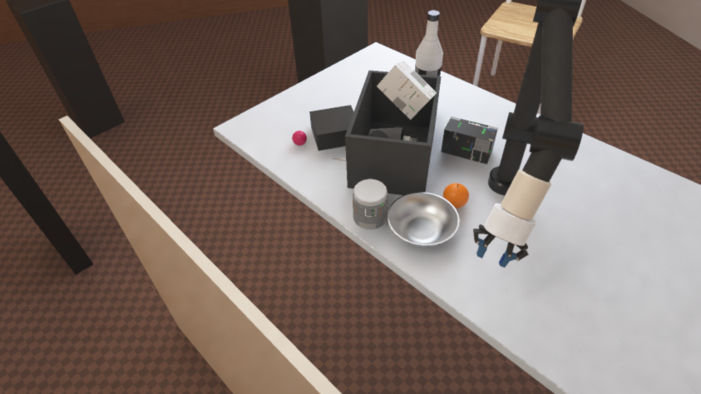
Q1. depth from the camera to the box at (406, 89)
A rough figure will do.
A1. Around 46 inches

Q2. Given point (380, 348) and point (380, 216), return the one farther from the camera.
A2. Point (380, 348)

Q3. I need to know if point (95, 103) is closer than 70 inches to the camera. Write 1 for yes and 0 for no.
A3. 0

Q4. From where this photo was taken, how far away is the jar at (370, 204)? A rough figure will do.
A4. Around 41 inches

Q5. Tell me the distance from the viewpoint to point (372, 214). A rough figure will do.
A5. Around 42 inches

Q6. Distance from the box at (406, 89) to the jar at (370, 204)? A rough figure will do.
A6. Around 13 inches

